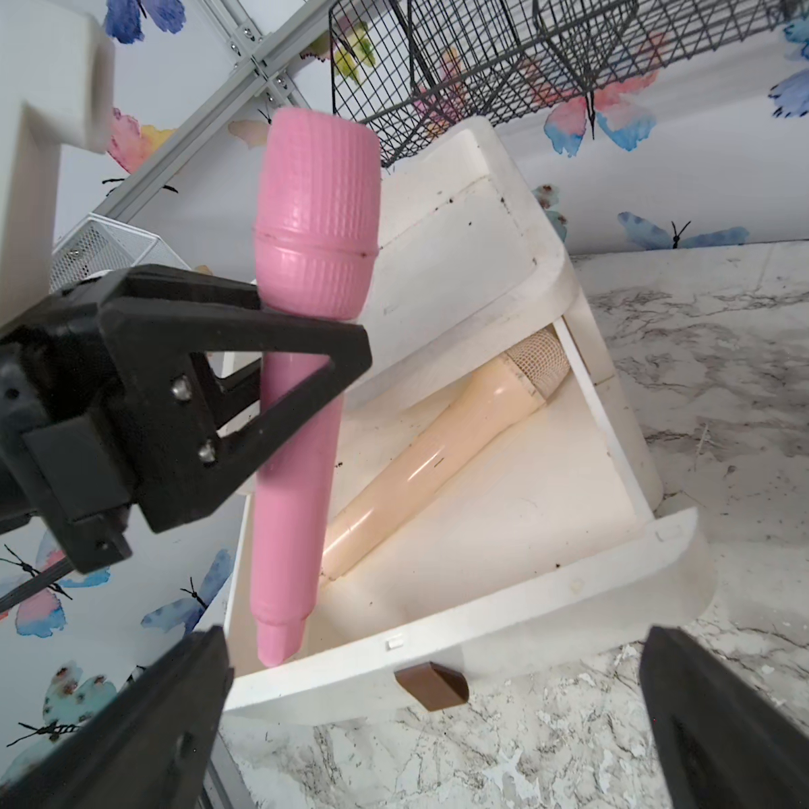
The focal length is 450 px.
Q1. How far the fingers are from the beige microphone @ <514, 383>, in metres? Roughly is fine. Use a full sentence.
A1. The gap from the gripper tips to the beige microphone @ <514, 383> is around 0.20 meters.

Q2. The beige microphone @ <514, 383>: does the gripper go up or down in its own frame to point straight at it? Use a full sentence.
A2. For pointing at the beige microphone @ <514, 383>, the required vertical shift in the gripper's frame is down.

